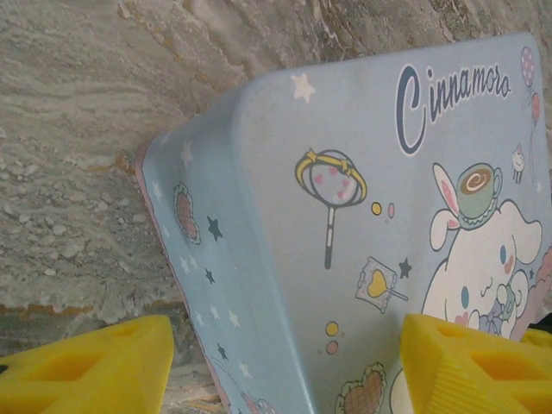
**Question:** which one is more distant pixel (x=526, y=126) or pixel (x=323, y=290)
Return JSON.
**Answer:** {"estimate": "pixel (x=526, y=126)"}

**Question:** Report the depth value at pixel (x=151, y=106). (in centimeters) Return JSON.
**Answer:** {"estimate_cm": 12.3}

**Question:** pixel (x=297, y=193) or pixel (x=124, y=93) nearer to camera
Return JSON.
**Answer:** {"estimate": "pixel (x=297, y=193)"}

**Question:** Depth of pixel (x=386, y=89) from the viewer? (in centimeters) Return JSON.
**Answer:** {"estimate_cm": 8.2}

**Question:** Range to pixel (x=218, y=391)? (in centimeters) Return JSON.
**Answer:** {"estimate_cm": 13.7}

